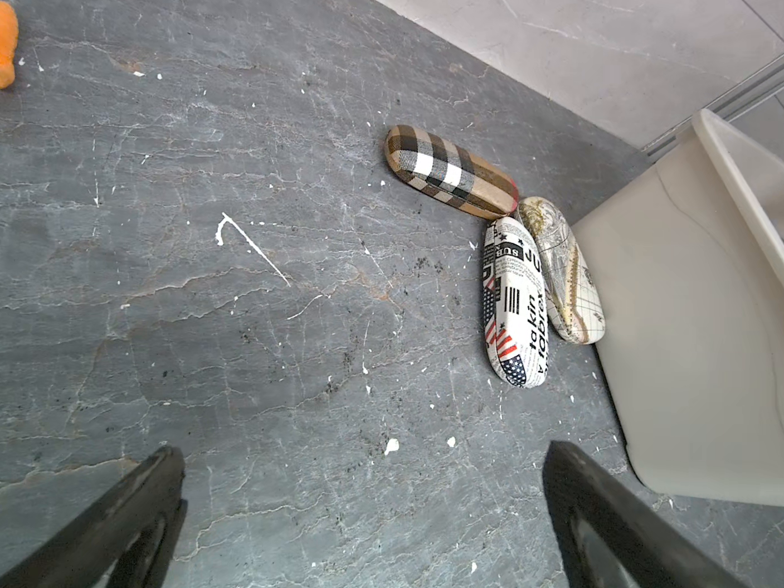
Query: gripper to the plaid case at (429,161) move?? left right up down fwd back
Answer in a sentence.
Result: It's 5.9 cm to the right, 0.9 cm up and 28.8 cm forward.
